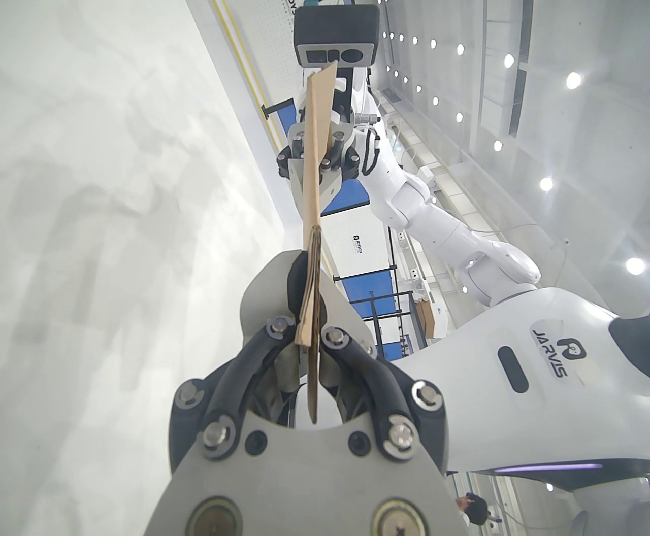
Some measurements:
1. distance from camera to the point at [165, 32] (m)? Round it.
0.33 m.
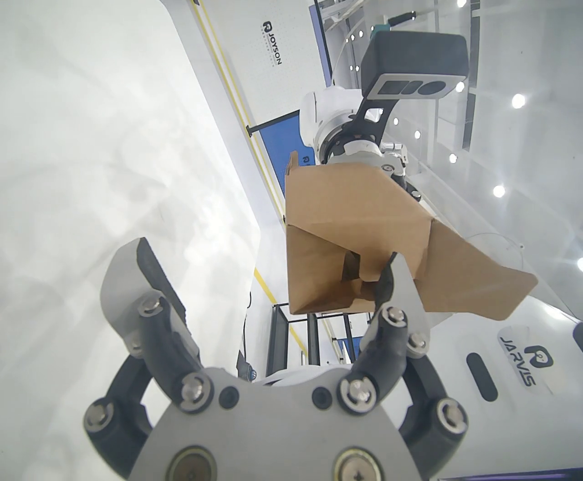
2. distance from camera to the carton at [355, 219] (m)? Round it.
0.12 m.
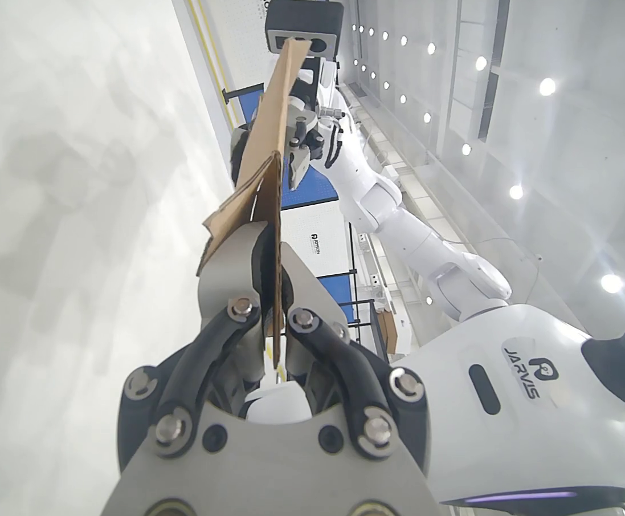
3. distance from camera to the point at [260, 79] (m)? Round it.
2.55 m.
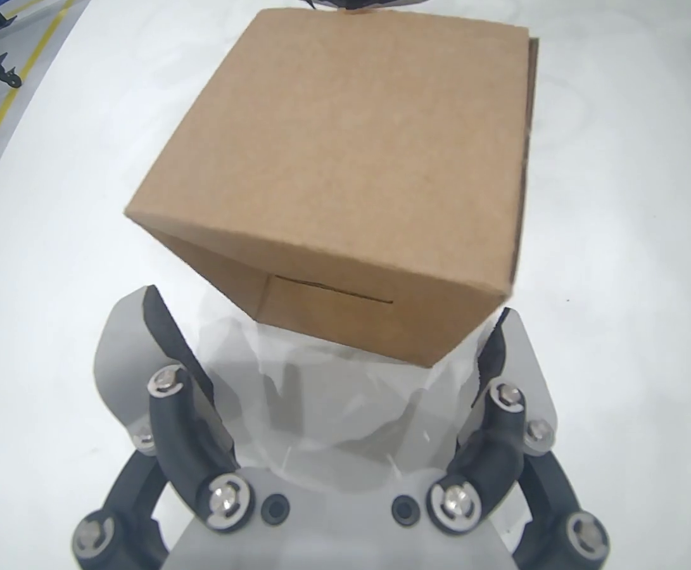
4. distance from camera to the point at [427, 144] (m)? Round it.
0.07 m.
